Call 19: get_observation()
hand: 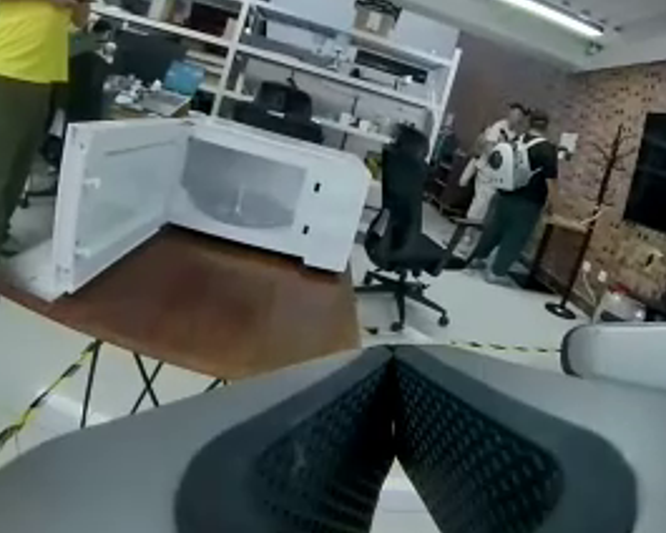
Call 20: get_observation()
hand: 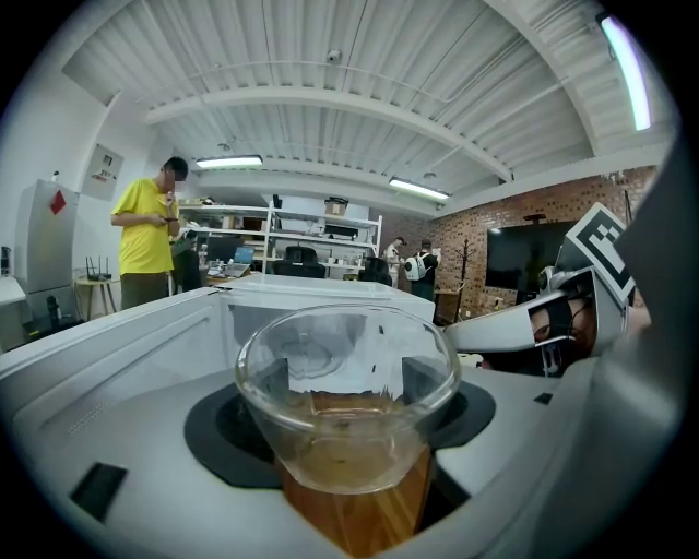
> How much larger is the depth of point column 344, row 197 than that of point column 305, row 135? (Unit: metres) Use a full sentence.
Relative to point column 305, row 135, point column 344, row 197 is further back by 1.34 meters.
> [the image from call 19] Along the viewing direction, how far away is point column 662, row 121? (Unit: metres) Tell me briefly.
Point column 662, row 121 sits 1.63 meters from the camera.
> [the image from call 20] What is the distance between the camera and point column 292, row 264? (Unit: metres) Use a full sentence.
The picture puts point column 292, row 264 at a depth of 1.45 meters.
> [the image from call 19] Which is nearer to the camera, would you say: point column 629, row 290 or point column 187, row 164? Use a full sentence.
Of point column 629, row 290 and point column 187, row 164, the shallower in depth is point column 187, row 164.
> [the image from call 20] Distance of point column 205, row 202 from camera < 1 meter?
No.
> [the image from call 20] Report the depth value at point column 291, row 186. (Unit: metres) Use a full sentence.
The z-distance from the camera to point column 291, row 186 is 3.06 meters.
